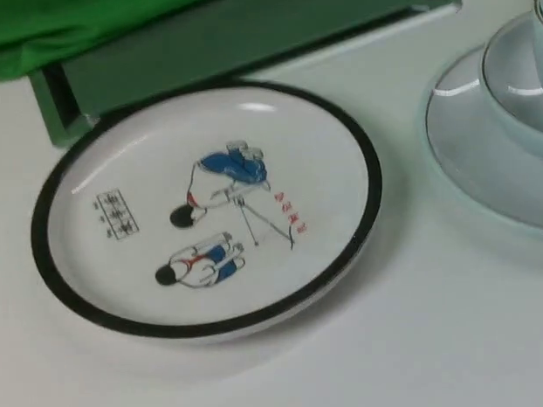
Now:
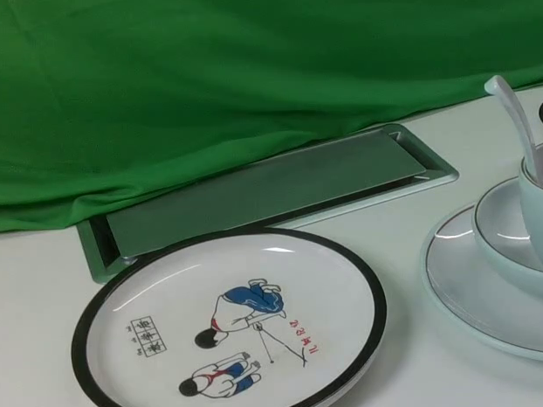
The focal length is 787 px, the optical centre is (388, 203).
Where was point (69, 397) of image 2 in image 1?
[33, 290]
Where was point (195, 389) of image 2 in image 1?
[174, 278]
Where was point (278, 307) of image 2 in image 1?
[260, 177]
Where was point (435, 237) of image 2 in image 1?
[434, 93]
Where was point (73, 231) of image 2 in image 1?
[26, 82]
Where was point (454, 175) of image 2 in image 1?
[457, 3]
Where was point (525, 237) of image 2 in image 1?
[539, 90]
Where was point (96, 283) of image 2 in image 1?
[55, 148]
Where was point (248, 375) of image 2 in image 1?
[231, 260]
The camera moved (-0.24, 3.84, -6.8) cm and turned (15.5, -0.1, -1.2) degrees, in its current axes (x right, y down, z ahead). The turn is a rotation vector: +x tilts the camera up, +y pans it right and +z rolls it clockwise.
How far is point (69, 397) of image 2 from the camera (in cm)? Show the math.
Same point in image 1: (33, 290)
Lens distortion: small
Without the rotation = (33, 290) rotated by (-15.5, 0.1, 1.2) degrees = (6, 509)
Parallax in y = 509 - 397 = 112 px
Pixels from centre = 509 - 203 = 306 px
Depth = (focal length * move down - pixels from centre * move ahead) / parallax = (787 * 3.84 - 306 * (-6.8)) / 112 = (3022.08 - (-2080.8)) / 112 = 5102.88 / 112 = 45.6 cm
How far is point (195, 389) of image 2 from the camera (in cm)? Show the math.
Same point in image 1: (174, 278)
Lens distortion: small
Without the rotation = (174, 278) rotated by (-15.5, 0.1, 1.2) degrees = (158, 499)
Parallax in y = 499 - 389 = 110 px
Pixels from centre = 499 - 203 = 296 px
Depth = (focal length * move down - pixels from centre * move ahead) / parallax = (787 * 3.84 - 296 * (-6.8)) / 110 = (3022.08 - (-2012.8)) / 110 = 5034.88 / 110 = 45.8 cm
